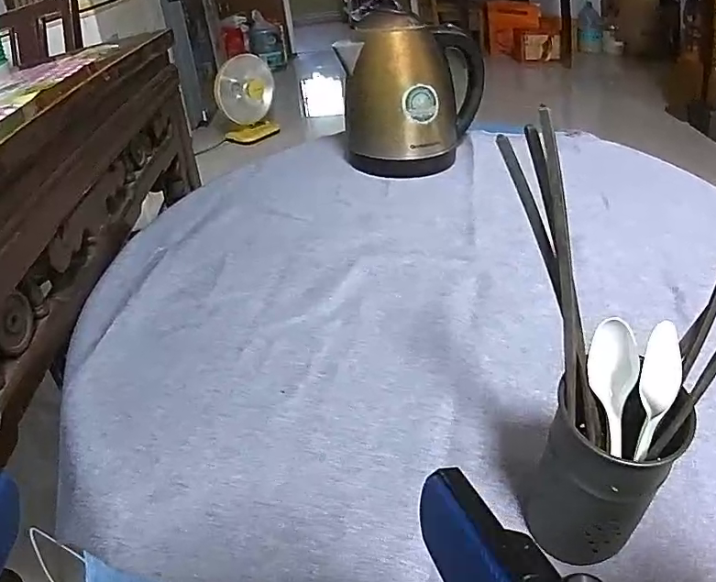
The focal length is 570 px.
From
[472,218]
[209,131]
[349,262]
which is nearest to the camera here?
[349,262]

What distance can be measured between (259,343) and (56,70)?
561 millimetres

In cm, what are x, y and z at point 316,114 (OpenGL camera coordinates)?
(-19.9, 98.6, -304.6)

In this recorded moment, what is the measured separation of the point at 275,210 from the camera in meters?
0.687

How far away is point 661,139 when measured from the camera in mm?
2662

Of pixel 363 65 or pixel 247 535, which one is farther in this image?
pixel 363 65

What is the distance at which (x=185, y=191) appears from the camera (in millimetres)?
1013

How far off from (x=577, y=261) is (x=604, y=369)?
11.86 inches

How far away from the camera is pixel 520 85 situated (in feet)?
11.303

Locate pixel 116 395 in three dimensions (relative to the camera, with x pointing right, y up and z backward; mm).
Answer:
(-195, -86, -425)

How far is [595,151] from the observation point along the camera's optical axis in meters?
0.808

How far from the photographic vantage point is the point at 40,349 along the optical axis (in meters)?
0.455

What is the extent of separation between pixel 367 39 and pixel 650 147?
8.015 ft

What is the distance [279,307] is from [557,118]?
284.2 cm

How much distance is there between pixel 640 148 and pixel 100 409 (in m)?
2.818

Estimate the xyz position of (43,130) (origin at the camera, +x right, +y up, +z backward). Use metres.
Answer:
(-0.291, 0.160, -0.462)

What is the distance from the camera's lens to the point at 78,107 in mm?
544

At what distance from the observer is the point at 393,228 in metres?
0.629

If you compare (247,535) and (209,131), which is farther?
(209,131)

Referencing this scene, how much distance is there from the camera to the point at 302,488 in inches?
13.80

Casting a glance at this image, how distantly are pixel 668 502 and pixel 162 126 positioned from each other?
2.917 ft

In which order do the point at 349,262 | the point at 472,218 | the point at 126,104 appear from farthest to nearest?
the point at 126,104 → the point at 472,218 → the point at 349,262

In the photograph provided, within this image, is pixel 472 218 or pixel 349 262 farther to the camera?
pixel 472 218
